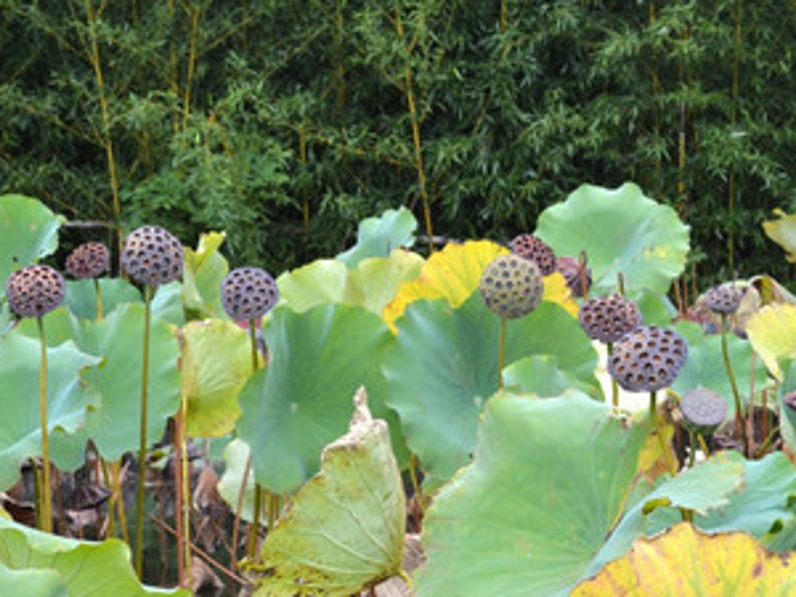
To fit around the lotus seed pod seen at (648, 359), the fingers should spread 10 cm.
The distance from the camera to the lotus seed pod seen at (648, 359) is 305 cm.
